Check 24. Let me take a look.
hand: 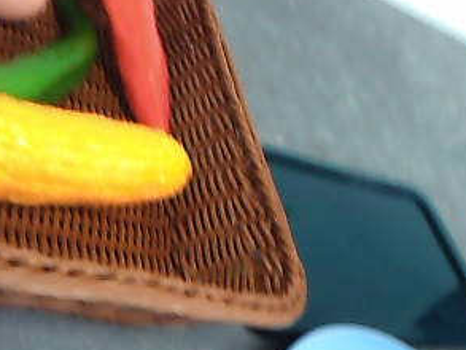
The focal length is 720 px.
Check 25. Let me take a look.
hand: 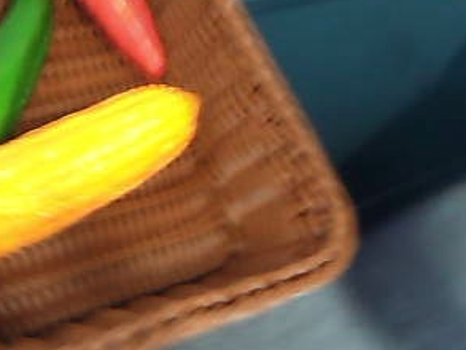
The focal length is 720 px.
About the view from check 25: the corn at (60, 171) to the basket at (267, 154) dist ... 10.2 centimetres
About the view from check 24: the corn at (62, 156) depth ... 32.7 centimetres
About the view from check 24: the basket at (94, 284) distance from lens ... 27.6 centimetres
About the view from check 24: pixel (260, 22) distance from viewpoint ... 69.9 centimetres
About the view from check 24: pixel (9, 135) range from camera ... 31.0 centimetres
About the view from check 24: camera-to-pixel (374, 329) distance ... 47.6 centimetres
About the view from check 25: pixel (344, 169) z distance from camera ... 42.3 centimetres
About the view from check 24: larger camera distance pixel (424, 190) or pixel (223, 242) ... Pixel (424, 190)
